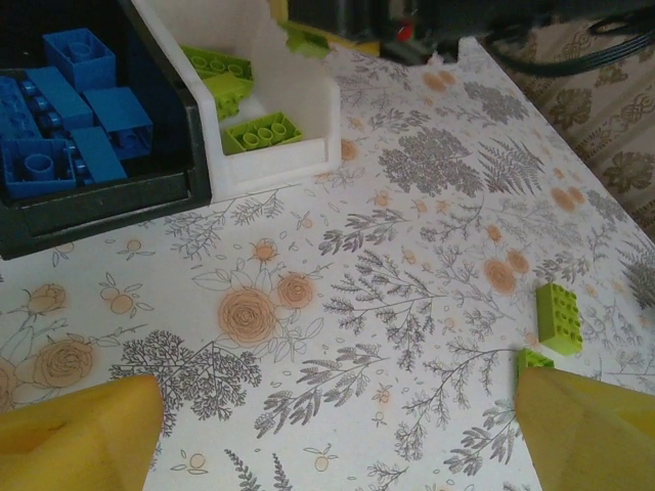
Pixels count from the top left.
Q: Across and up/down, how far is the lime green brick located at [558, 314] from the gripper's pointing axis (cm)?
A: Right by 21.1 cm, down by 14.8 cm.
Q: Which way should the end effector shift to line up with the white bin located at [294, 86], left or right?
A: Left.
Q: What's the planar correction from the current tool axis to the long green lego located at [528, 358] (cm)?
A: Right by 16.8 cm, down by 16.5 cm.
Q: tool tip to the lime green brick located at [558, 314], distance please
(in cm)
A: 35.1 cm.
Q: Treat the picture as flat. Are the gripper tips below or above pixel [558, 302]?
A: Below.
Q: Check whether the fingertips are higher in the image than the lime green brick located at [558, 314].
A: No.
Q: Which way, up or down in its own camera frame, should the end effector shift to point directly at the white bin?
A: Up.
